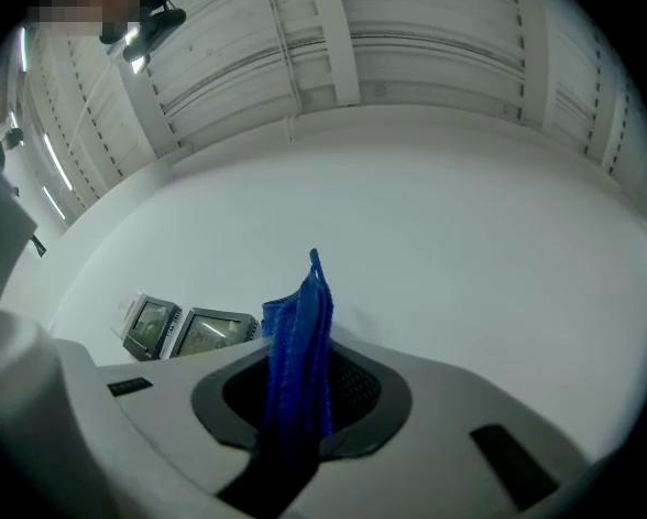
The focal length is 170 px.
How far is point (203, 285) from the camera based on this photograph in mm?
178

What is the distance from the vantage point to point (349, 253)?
0.604 feet

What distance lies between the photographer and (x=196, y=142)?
115.1cm

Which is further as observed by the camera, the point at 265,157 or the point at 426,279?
the point at 265,157

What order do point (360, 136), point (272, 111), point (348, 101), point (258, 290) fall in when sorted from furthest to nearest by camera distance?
1. point (272, 111)
2. point (348, 101)
3. point (360, 136)
4. point (258, 290)

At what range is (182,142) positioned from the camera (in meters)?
1.127

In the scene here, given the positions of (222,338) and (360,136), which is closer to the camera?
(222,338)

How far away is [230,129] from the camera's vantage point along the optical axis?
1.102 metres

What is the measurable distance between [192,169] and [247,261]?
1.419 meters

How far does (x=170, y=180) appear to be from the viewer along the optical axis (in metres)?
1.005

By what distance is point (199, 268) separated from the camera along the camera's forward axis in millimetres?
206

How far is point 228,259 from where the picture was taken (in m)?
0.204

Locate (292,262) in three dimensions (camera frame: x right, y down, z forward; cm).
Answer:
(-3.5, 0.4, 18.4)

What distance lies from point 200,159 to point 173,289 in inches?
52.08

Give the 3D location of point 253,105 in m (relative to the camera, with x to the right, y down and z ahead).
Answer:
(-0.548, -1.247, 0.975)

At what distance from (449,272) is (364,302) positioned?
3.77 inches

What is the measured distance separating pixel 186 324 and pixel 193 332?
0.015 meters

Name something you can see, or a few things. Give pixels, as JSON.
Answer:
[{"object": "cloth", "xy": [302, 350]}]
